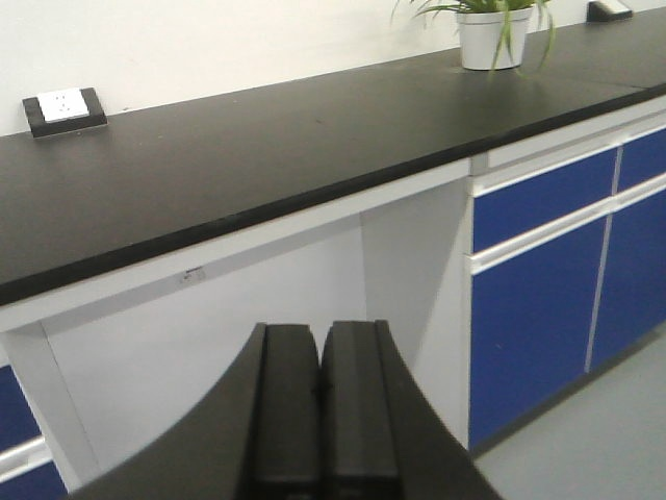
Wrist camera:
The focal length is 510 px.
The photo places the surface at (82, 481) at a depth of 79.5 centimeters.
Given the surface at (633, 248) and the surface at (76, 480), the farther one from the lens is the surface at (633, 248).
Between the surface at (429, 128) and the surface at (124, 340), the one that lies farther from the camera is the surface at (124, 340).
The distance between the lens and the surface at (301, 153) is 80.2 centimeters.
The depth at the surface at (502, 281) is 96.3 centimeters.
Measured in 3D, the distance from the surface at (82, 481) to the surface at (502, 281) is 78.2 centimeters.
